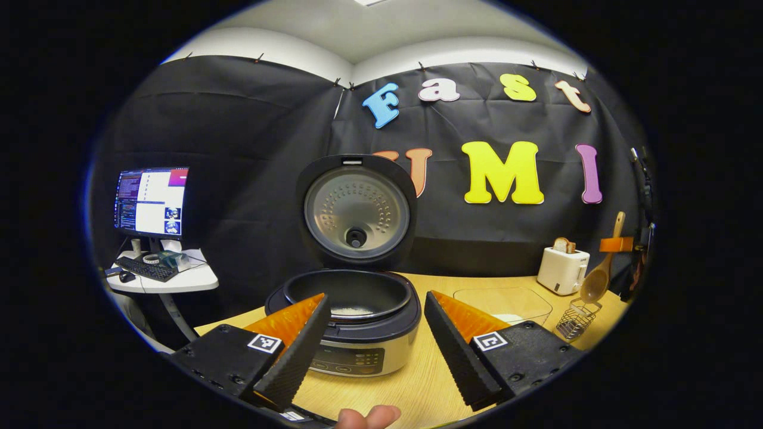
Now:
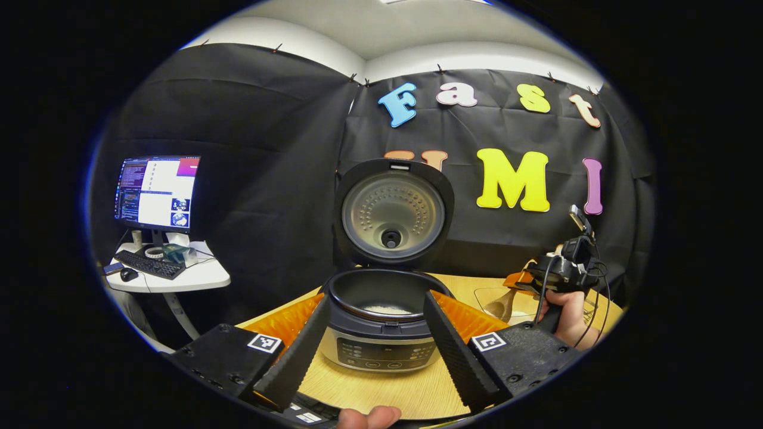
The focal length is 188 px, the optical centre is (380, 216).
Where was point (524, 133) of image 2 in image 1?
[511, 124]
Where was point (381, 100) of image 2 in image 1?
[365, 102]
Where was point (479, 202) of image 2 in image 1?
[467, 198]
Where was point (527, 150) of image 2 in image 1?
[514, 140]
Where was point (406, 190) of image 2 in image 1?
[365, 186]
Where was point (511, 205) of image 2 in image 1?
[502, 199]
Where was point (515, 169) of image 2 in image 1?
[503, 161]
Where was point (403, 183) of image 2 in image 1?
[360, 178]
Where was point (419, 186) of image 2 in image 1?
[377, 181]
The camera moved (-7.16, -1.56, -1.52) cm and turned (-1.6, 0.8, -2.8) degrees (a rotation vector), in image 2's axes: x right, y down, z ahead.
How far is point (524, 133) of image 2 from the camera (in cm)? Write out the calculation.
In image 1: (511, 124)
Lens distortion: too large to triangulate
Estimated depth ≈ 55.9 cm
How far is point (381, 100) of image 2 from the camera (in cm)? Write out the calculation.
In image 1: (365, 102)
Lens distortion: too large to triangulate
Estimated depth ≈ 96.3 cm
